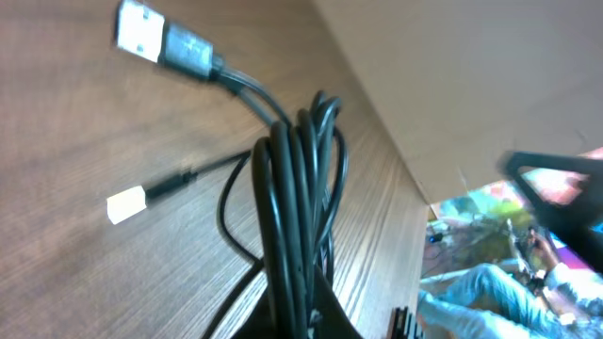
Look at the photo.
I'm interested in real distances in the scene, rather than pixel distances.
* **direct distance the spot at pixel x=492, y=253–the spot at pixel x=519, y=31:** 1995 mm.
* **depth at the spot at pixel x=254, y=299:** 281 mm.
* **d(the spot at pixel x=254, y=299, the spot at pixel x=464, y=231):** 2425 mm.
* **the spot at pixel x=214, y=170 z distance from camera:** 301 mm.
